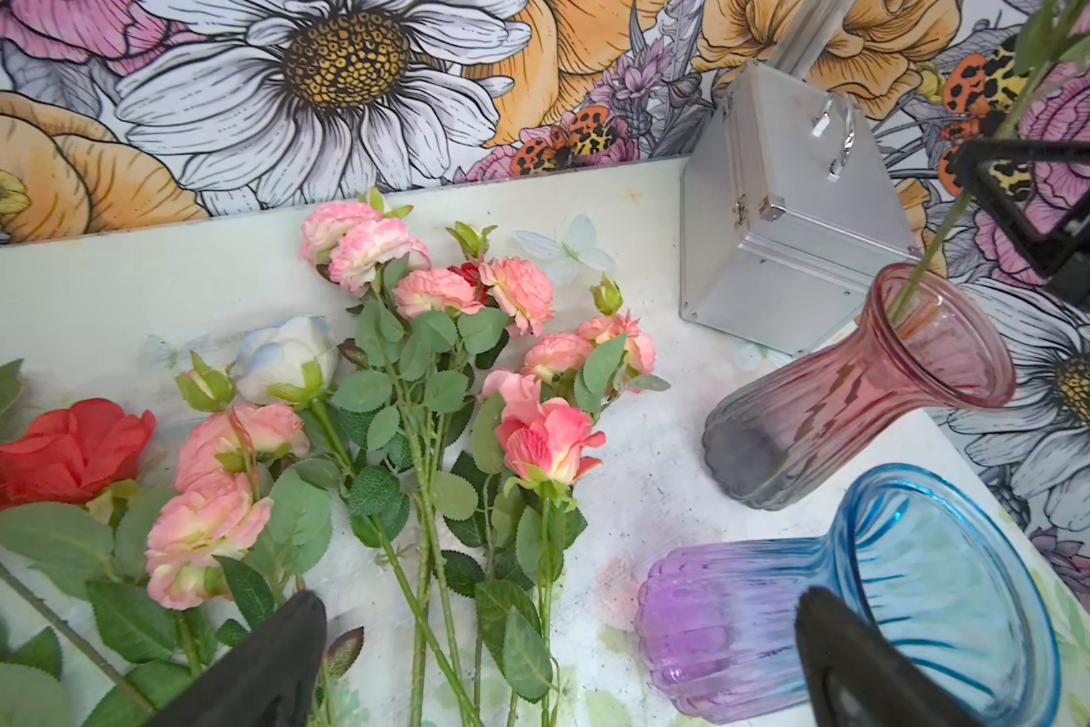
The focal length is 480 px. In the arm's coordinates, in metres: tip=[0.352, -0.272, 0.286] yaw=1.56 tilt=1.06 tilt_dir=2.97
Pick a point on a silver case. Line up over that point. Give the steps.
Silver case: at (789, 238)
Spot straight below the gripper: (454, 661)
Offset right in the image ≈ 0.254 m
Offset up in the image ≈ 0.303 m
Image right, in the arm's axes = (cos(yaw), sin(yaw)) = (cos(1.56), sin(1.56)) = (0.011, 1.000)
Image up, in the arm's axes = (-sin(yaw), cos(yaw)) = (-1.000, 0.011)
Move = offset right × image right + offset up × image up = 0.254 × (0.011, 1.000) + 0.303 × (-1.000, 0.011) = (-0.300, 0.257) m
Target = tip + move = (0.352, -0.272) + (-0.300, 0.257) = (0.052, -0.015) m
Distance to move = √((-0.300)² + 0.257²) = 0.395 m
Lined up already (within 0.02 m)? 0.395 ≥ 0.02, so no
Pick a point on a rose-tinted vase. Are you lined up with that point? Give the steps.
Rose-tinted vase: at (789, 427)
Spot straight below the gripper: (454, 661)
Offset right in the image ≈ 0.237 m
Offset up in the image ≈ 0.146 m
Image right, in the arm's axes = (cos(yaw), sin(yaw)) = (cos(1.56), sin(1.56)) = (0.011, 1.000)
Image up, in the arm's axes = (-sin(yaw), cos(yaw)) = (-1.000, 0.011)
Move = offset right × image right + offset up × image up = 0.237 × (0.011, 1.000) + 0.146 × (-1.000, 0.011) = (-0.143, 0.239) m
Target = tip + move = (0.352, -0.272) + (-0.143, 0.239) = (0.209, -0.033) m
Distance to move = √((-0.143)² + 0.239²) = 0.279 m
Lined up (within 0.02 m)? 0.279 ≥ 0.02, so no
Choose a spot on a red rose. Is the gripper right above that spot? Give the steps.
Red rose: at (80, 447)
Spot straight below the gripper: (454, 661)
Offset right in the image ≈ -0.230 m
Offset up in the image ≈ 0.100 m
Image right, in the arm's axes = (cos(yaw), sin(yaw)) = (cos(1.56), sin(1.56)) = (0.011, 1.000)
Image up, in the arm's axes = (-sin(yaw), cos(yaw)) = (-1.000, 0.011)
Move = offset right × image right + offset up × image up = -0.230 × (0.011, 1.000) + 0.100 × (-1.000, 0.011) = (-0.103, -0.229) m
Target = tip + move = (0.352, -0.272) + (-0.103, -0.229) = (0.249, -0.501) m
Distance to move = √((-0.103)² + (-0.229)²) = 0.251 m
Lined up (within 0.02 m)? 0.251 ≥ 0.02, so no
